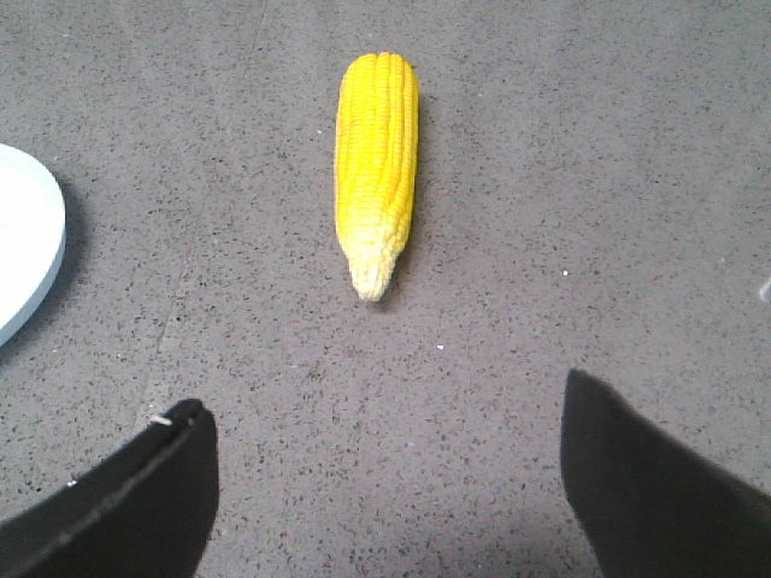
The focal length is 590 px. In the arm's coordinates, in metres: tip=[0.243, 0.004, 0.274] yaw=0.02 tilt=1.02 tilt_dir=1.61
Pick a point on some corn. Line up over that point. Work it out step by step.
Corn: at (377, 164)
Going straight down, the gripper lands: below the picture
Offset right in the picture ≈ -0.009 m
Offset up in the picture ≈ 0.205 m
Picture right, in the arm's axes = (cos(yaw), sin(yaw)) = (cos(0.02), sin(0.02)) = (1.000, 0.020)
Picture up, in the arm's axes = (-sin(yaw), cos(yaw)) = (-0.020, 1.000)
Move = offset right · picture right + offset up · picture up = -0.009 · (1.000, 0.020) + 0.205 · (-0.020, 1.000) = (-0.013, 0.205) m
Target = tip + move = (0.243, 0.004) + (-0.013, 0.205) = (0.230, 0.209) m
Distance to move = √((-0.013)² + 0.205²) = 0.205 m
Lined up already (within 0.02 m)? 0.205 ≥ 0.02, so no
